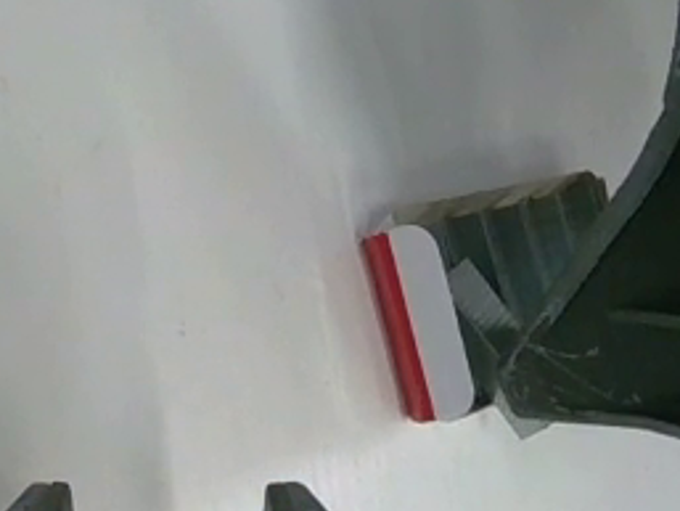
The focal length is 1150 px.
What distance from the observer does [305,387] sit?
21.5 centimetres

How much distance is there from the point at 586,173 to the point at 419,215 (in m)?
0.054

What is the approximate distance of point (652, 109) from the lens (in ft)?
1.007

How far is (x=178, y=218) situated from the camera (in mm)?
204

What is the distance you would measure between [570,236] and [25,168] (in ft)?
0.417

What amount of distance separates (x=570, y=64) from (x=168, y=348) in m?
0.137

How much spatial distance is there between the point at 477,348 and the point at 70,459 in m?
0.090

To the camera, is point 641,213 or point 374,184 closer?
point 641,213

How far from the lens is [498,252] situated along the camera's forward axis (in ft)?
0.803

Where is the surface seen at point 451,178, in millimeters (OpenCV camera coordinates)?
(23, -16, 253)

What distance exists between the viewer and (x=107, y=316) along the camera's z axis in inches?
7.49

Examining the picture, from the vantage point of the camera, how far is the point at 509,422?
24.5 centimetres

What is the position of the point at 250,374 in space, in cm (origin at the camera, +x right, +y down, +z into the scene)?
(-1.7, 2.2, 20.8)

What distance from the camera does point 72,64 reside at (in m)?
0.196

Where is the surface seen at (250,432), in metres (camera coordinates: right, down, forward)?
(-0.017, 0.032, 0.205)

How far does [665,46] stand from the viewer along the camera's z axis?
31.7 centimetres

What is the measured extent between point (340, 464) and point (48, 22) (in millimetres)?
97

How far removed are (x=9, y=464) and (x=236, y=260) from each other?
0.059m

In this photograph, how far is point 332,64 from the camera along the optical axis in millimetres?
236

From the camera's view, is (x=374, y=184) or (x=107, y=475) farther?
(x=374, y=184)
